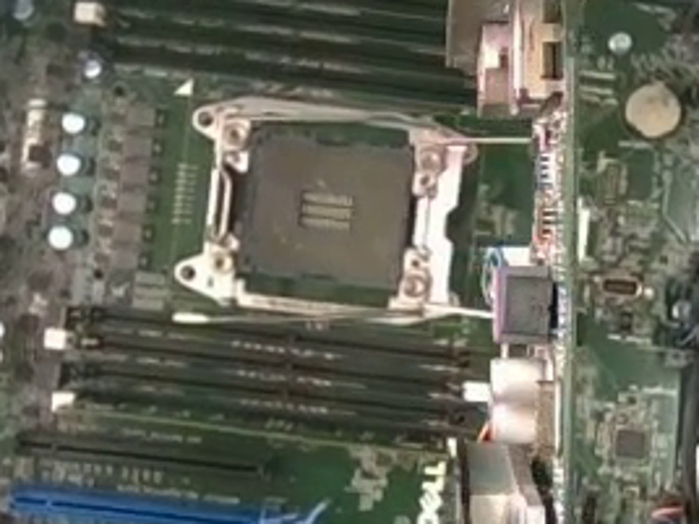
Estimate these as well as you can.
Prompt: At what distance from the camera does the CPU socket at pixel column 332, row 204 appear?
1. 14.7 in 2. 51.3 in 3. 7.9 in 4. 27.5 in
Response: 1

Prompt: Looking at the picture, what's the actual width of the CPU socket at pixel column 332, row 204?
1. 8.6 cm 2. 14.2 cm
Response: 1

